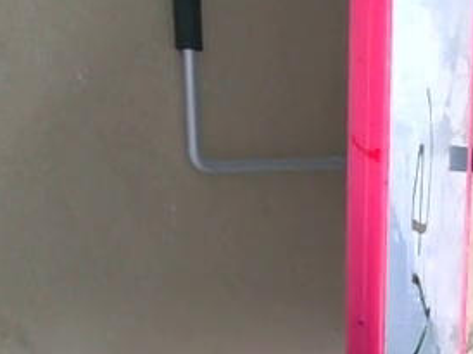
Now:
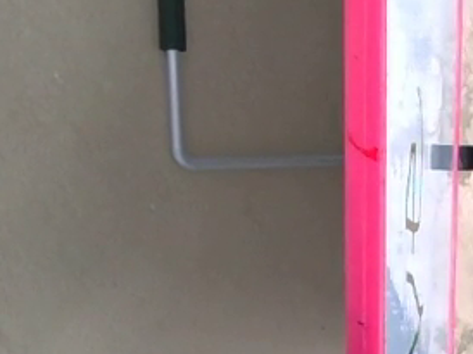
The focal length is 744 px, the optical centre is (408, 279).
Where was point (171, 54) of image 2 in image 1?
[188, 54]
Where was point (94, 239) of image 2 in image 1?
[116, 241]
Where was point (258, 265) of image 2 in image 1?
[275, 266]
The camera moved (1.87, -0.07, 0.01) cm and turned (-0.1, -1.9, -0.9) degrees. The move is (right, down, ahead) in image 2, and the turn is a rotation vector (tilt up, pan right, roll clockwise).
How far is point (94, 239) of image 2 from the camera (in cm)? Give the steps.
In image 1: (116, 241)
Lens distortion: small
With the camera's turn undone = (116, 241) rotated by (0.1, 1.9, 0.9) degrees = (145, 236)
Disparity in x = 145 − 94 = 51 px
Pixels from centre = 145 − 408 = -263 px
Depth = (focal length × move right − pixels from centre × move ahead) ÷ disparity = (744 × 1.87 − (-263) × 0.01) ÷ 51 = (1391.28 − (-2.63)) ÷ 51 = 1393.91 ÷ 51 = 27.3 cm
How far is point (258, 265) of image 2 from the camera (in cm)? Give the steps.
In image 1: (275, 266)
Lens distortion: small
With the camera's turn undone = (275, 266) rotated by (0.1, 1.9, 0.9) degrees = (301, 263)
Disparity in x = 301 − 258 = 43 px
Pixels from centre = 301 − 408 = -107 px
Depth = (focal length × move right − pixels from centre × move ahead) ÷ disparity = (744 × 1.87 − (-107) × 0.01) ÷ 43 = (1391.28 − (-1.07)) ÷ 43 = 1392.35 ÷ 43 = 32.4 cm
